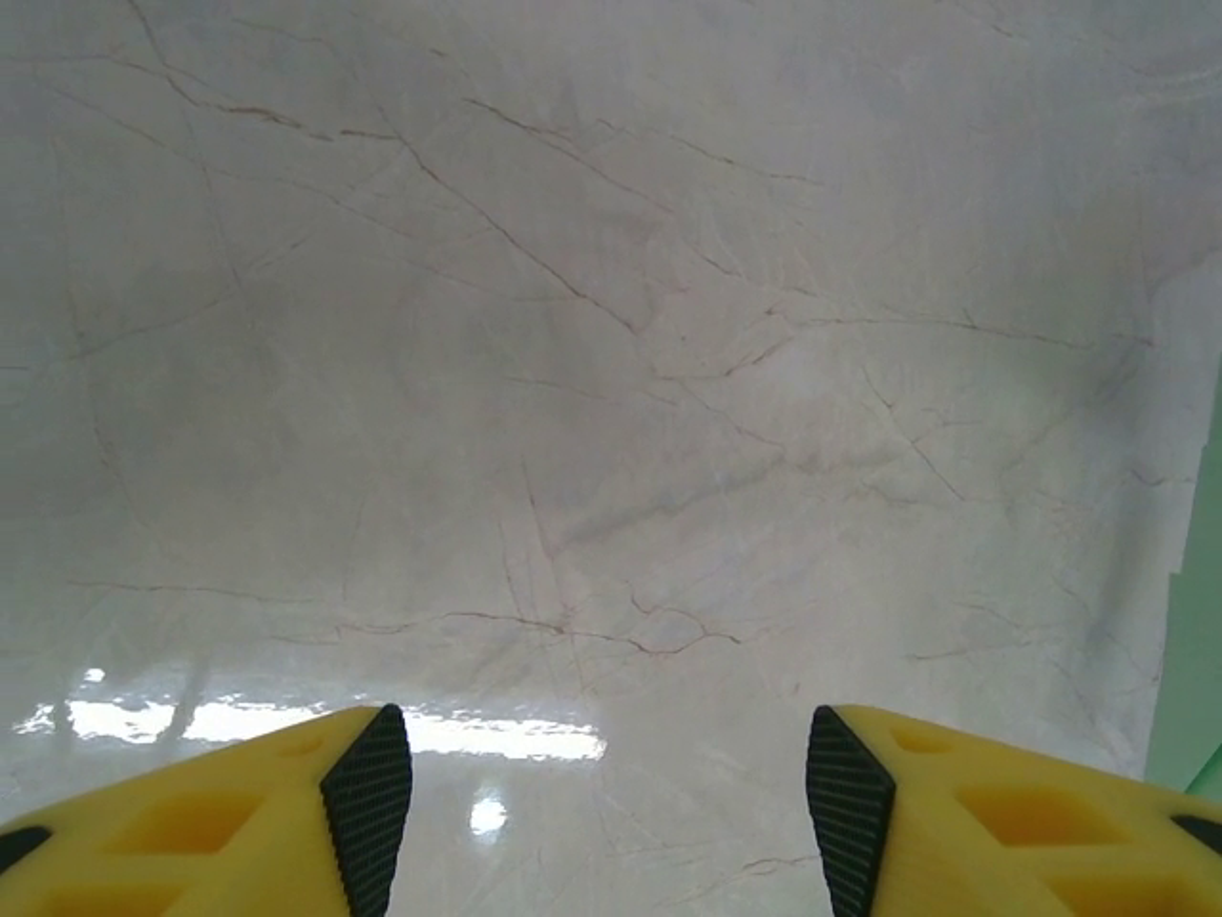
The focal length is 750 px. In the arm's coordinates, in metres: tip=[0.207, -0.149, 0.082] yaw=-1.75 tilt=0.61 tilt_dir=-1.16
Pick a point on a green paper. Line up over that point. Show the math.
Green paper: pixel (1194, 633)
Where the gripper would land: (434, 601)
Error right in the picture ≈ 0.319 m
Error up in the picture ≈ -0.065 m
Picture right, in the arm's axes = (cos(yaw), sin(yaw)) = (cos(-1.75), sin(-1.75)) = (-0.178, -0.984)
Picture up, in the arm's axes = (-sin(yaw), cos(yaw)) = (0.984, -0.178)
Move = error right * picture right + error up * picture up = 0.319 * (-0.178, -0.984) + (-0.065) * (0.984, -0.178) = (-0.121, -0.302) m
Goal = tip + move = (0.207, -0.149) + (-0.121, -0.302) = (0.086, -0.451) m
Distance to move = sqrt((-0.121)^2 + (-0.302)^2) = 0.325 m
Lined up before moving (within 0.02 m)? 0.325 >= 0.02, so no
